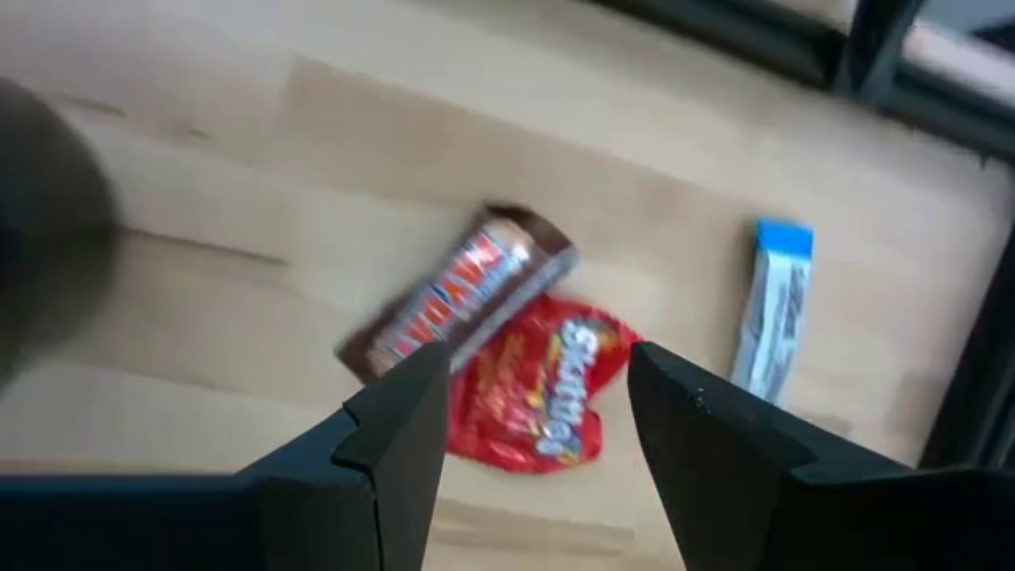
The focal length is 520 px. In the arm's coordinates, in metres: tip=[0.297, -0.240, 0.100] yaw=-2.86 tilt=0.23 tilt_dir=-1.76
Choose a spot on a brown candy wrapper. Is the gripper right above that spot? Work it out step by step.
Brown candy wrapper: at (513, 254)
Spot straight below the gripper: (510, 298)
Offset right in the image ≈ 0.002 m
Offset up in the image ≈ 0.016 m
Image right, in the arm's axes = (cos(yaw), sin(yaw)) = (cos(-2.86), sin(-2.86)) = (-0.961, -0.278)
Image up, in the arm's axes = (-sin(yaw), cos(yaw)) = (0.278, -0.961)
Move = offset right × image right + offset up × image up = 0.002 × (-0.961, -0.278) + 0.016 × (0.278, -0.961) = (0.003, -0.016) m
New position = tip + move = (0.297, -0.240) + (0.003, -0.016) = (0.300, -0.256) m
Length of the move = √(0.003² + (-0.016)²) = 0.016 m
Lined up (within 0.02 m)? 0.016 < 0.02, so yes
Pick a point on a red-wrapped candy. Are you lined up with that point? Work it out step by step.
Red-wrapped candy: at (527, 429)
Spot straight below the gripper: (510, 298)
Offset right in the image ≈ 0.008 m
Offset up in the image ≈ -0.058 m
Image right, in the arm's axes = (cos(yaw), sin(yaw)) = (cos(-2.86), sin(-2.86)) = (-0.961, -0.278)
Image up, in the arm's axes = (-sin(yaw), cos(yaw)) = (0.278, -0.961)
Move = offset right × image right + offset up × image up = 0.008 × (-0.961, -0.278) + (-0.058) × (0.278, -0.961) = (-0.024, 0.054) m
New position = tip + move = (0.297, -0.240) + (-0.024, 0.054) = (0.273, -0.186) m
Length of the move = √((-0.024)² + 0.054²) = 0.059 m
Lined up (within 0.02 m)? 0.059 ≥ 0.02, so no
